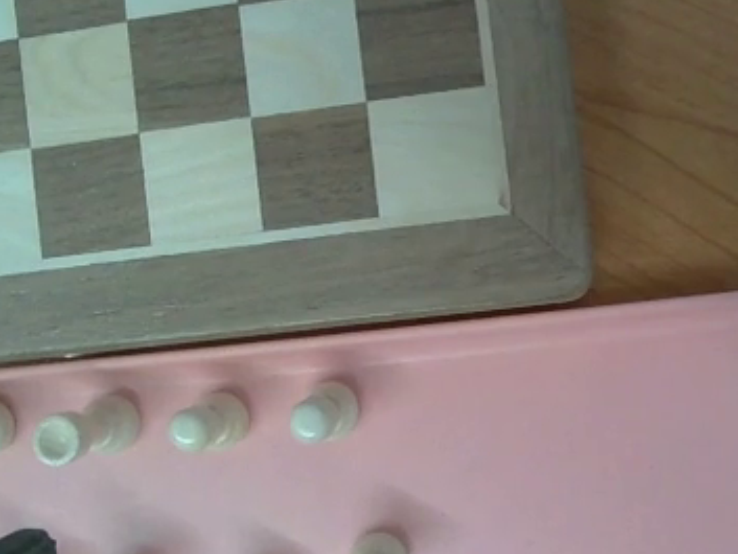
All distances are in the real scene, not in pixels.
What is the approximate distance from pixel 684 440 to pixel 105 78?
18.3cm

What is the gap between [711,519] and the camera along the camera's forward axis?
0.213 meters

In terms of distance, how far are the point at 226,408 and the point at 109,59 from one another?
0.099m

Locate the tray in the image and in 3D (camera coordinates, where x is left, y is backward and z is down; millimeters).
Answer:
(688, 494), at (-88, -214, 60)

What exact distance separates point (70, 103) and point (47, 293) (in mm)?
51

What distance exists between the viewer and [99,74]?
0.744ft

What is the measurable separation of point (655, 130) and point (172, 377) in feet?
0.504

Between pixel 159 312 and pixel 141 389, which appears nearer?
pixel 159 312

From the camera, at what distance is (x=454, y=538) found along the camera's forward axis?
0.226 meters

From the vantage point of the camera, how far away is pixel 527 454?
223 mm

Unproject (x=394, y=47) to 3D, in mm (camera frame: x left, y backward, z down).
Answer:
(-7, -211, -58)

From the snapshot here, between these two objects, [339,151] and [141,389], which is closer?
[339,151]

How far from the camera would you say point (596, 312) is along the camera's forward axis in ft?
0.687

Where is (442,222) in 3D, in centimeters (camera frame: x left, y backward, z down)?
(-1.9, -20.8, -1.4)

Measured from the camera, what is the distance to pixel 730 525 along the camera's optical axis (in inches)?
8.34

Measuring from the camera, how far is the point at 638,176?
0.729ft

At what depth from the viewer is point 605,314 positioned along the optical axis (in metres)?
0.209

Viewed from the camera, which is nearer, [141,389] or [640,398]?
[640,398]
